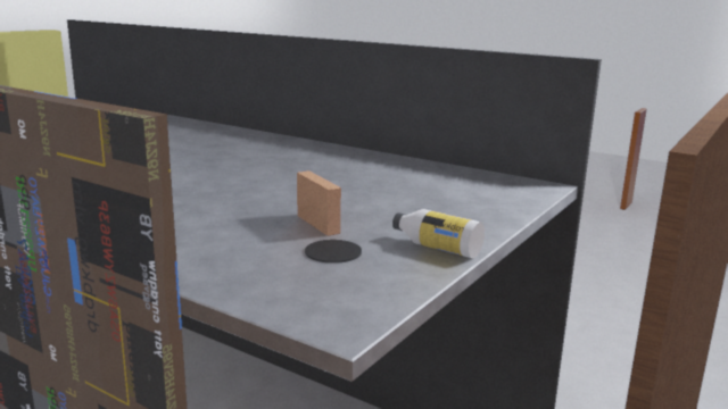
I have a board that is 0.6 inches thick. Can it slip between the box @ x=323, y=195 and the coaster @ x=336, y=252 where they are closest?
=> yes
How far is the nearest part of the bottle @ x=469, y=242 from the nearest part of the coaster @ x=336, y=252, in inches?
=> 2.9
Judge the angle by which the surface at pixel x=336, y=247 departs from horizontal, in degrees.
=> 0
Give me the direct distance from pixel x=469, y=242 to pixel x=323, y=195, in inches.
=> 10.5
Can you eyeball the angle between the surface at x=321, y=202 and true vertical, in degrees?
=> 0
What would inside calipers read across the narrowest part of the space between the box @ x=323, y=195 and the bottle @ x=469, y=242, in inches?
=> 3.6
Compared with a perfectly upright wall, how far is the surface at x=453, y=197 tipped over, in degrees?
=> 90
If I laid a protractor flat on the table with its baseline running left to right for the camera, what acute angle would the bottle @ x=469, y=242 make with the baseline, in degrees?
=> 34
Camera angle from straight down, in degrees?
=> 72
